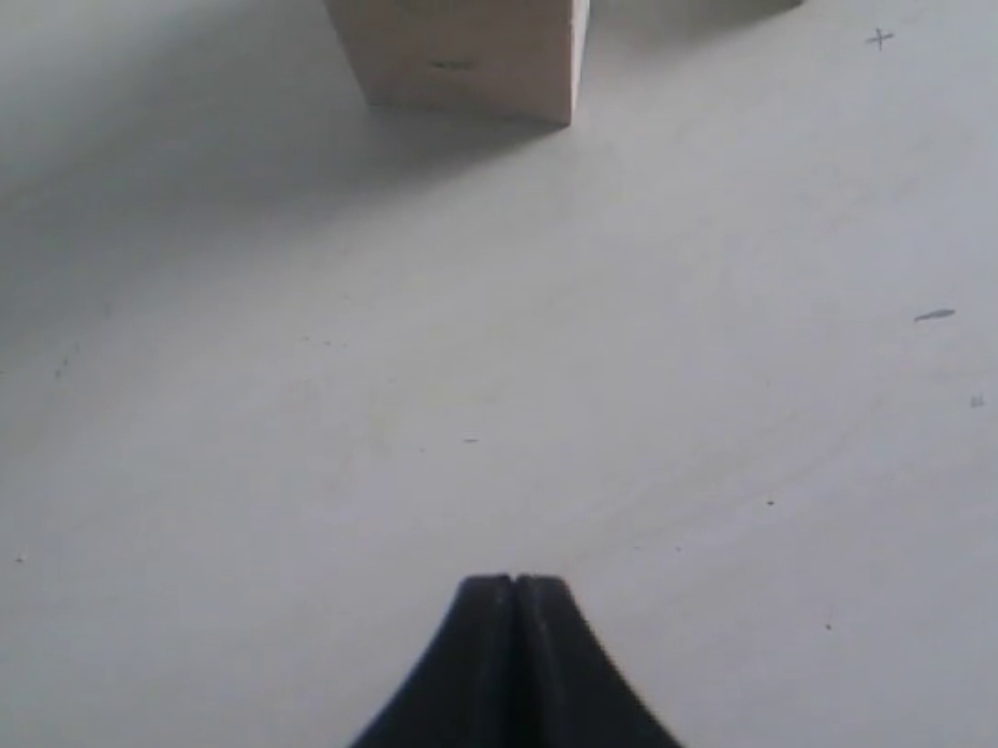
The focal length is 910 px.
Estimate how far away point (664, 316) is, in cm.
31.5
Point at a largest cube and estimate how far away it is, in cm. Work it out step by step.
Location: (481, 56)
Edge pixels: (352, 62), (579, 62)
Apparent size = 579 - 352 = 227 px
Actual size ≈ 7.6 cm
Distance from the camera = focal length * actual size / apparent size = 910 * 7.6 / 227 = 30.5 cm
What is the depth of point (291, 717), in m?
0.298
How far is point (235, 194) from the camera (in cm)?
33.6
